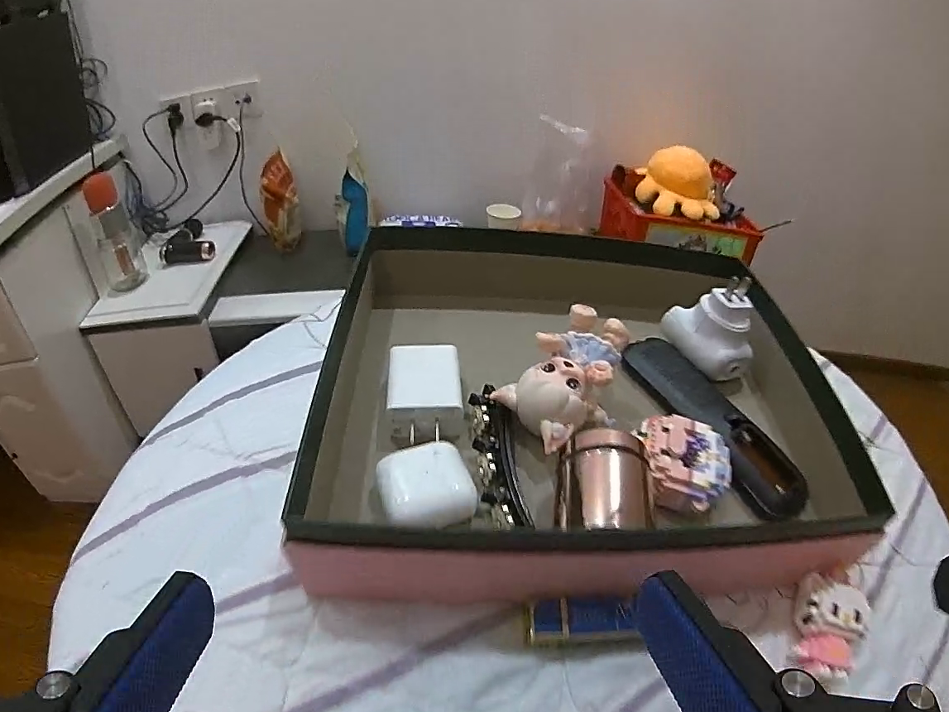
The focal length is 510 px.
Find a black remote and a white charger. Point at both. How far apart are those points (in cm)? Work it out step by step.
Black remote: pixel (766, 478), depth ≈ 23.1 cm
White charger: pixel (426, 408), depth ≈ 25.8 cm
Gap across the image ≈ 18.9 cm
Depth gap = 25.8 - 23.1 = 2.7 cm
Straight-line distance = √(gap across the image² + depth gap²) = √(18.9² + 2.7²) = 19.1 cm
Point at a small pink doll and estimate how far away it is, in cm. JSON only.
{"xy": [831, 606], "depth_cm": 17.0}
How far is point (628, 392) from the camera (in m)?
0.297
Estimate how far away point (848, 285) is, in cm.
117.5
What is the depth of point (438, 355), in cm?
28.5
